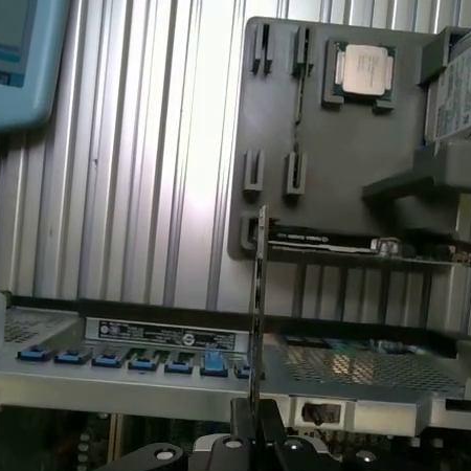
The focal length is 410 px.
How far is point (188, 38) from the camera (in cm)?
37.3
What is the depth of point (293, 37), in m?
0.369
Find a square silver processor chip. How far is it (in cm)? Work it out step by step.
Pixel: (364, 67)
Endpoints: (336, 67), (393, 72)
Span in pixels = √((393 - 336)² + (72 - 67)²) = 57 px
Physical span ≈ 5.1 cm
Distance from the camera = focal length × physical span / span in pixels = 410 × 5.1 / 57 = 36.7 cm
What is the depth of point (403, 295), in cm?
38.4
